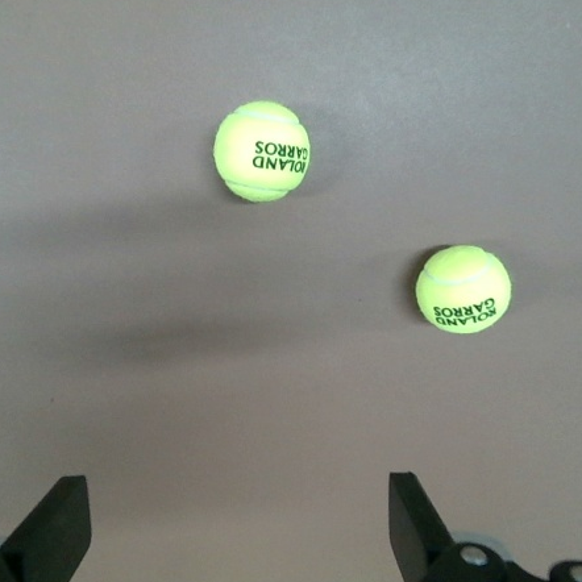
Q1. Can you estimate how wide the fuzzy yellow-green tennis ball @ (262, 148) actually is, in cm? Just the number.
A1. 6.4

